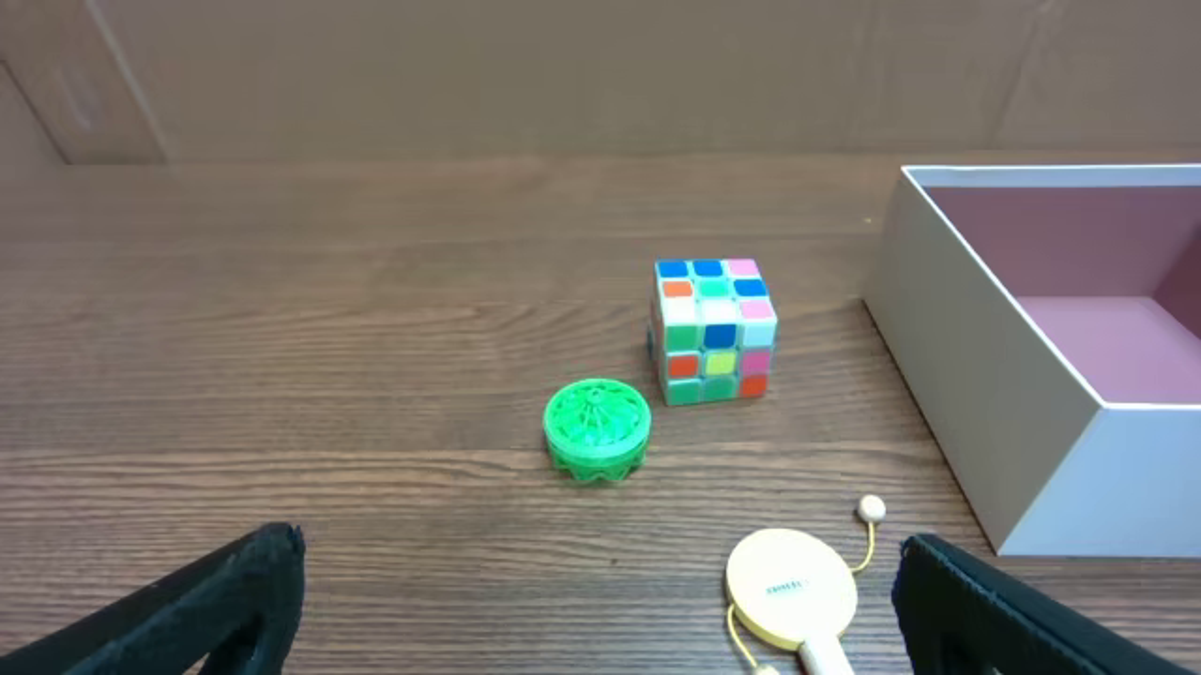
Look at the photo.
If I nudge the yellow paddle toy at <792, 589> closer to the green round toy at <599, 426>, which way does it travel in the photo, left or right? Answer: Left.
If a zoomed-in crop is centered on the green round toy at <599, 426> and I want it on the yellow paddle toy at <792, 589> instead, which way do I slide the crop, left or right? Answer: Right.
